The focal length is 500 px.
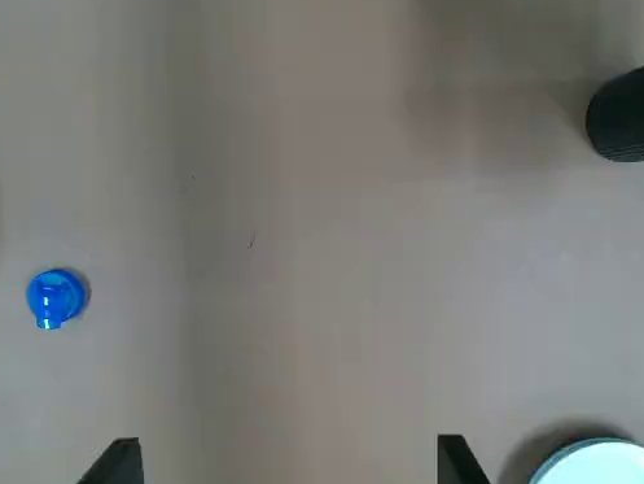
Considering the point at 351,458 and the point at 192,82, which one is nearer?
the point at 192,82

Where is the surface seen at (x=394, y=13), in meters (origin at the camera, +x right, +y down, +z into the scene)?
(0.081, -0.256, 0.573)

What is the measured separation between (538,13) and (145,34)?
1.458ft

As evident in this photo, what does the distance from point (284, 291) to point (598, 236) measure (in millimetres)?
379

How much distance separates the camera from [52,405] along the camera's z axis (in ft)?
1.997

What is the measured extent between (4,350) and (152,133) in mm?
323

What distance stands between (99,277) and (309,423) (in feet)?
1.019

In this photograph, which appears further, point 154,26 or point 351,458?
point 351,458

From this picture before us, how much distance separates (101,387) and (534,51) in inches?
25.53

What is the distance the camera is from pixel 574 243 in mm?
595

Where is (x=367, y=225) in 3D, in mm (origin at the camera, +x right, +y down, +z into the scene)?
(53, -19, 592)

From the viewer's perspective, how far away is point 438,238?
0.594m

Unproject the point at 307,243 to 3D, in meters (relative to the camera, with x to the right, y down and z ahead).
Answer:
(-0.017, 0.002, 0.594)

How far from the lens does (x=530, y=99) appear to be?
58.2cm

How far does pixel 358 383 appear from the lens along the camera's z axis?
0.608 m

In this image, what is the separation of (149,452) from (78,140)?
1.269 ft

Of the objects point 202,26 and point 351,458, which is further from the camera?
point 351,458

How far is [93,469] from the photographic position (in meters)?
0.119

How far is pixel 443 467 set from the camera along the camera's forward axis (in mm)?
130

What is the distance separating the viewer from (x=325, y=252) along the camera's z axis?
595 mm

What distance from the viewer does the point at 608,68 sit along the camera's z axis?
0.579 meters
